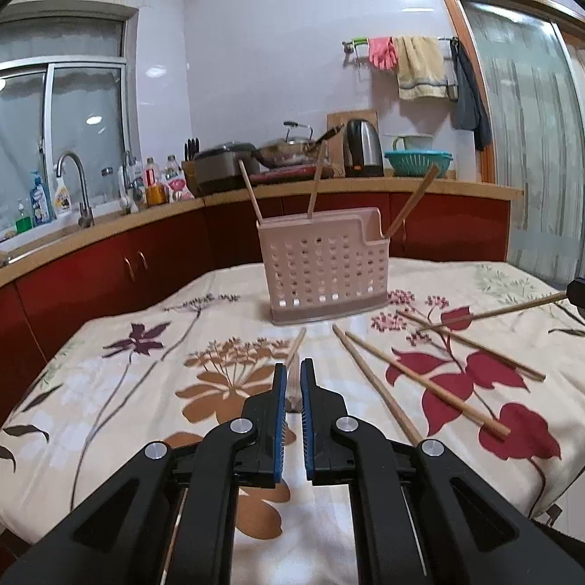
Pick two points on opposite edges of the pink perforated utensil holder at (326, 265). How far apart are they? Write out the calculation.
Physical size ≈ 17.9 cm
Edge pixels: (265, 272), (388, 257)
Size in pixels = √((388 - 265)² + (272 - 257)²) = 124 px
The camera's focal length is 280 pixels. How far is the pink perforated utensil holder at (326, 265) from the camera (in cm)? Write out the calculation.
Distance = focal length × physical size / size in pixels = 280 × 17.9 / 124 = 40.4 cm
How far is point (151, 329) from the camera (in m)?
0.431
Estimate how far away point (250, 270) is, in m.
0.709
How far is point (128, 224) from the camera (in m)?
0.734
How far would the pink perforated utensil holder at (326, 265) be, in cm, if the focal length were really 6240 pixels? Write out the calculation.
Distance = focal length × physical size / size in pixels = 6240 × 17.9 / 124 = 900.8 cm
